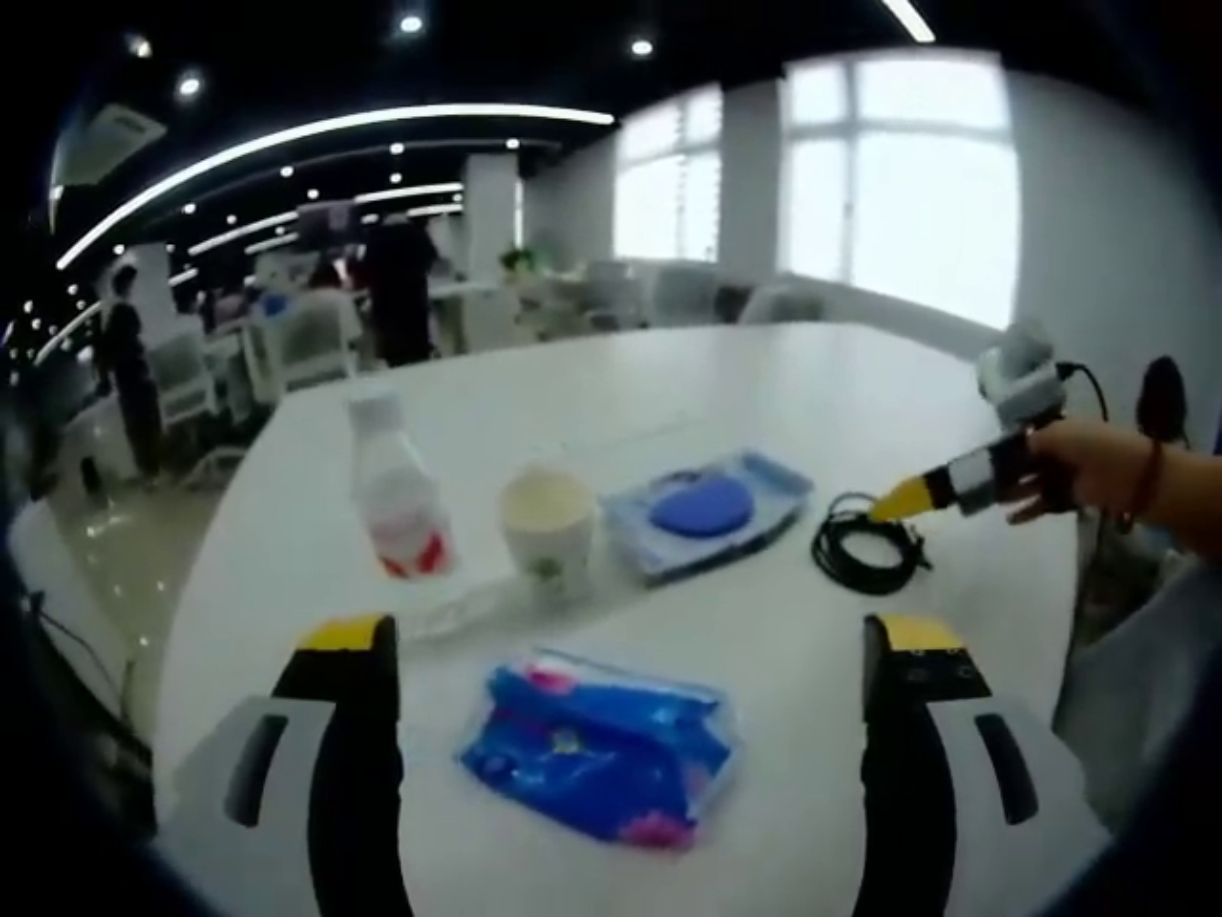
I'd like to know the width of the paper cup.
Answer:
around 5.6 cm
How far into the scene is the blue disc, counting from the camera?
Answer:
around 37.6 cm
Please compute the straight-line distance between the paper cup located at [545, 505] and the small plastic bottle located at [396, 495].
Answer:
around 10.1 cm
How far is the small plastic bottle from where the picture was taken?
Answer:
around 19.5 cm
What is the length of the paper cup at its widest or tallest, whichever is longer?
Answer:
around 9.8 cm
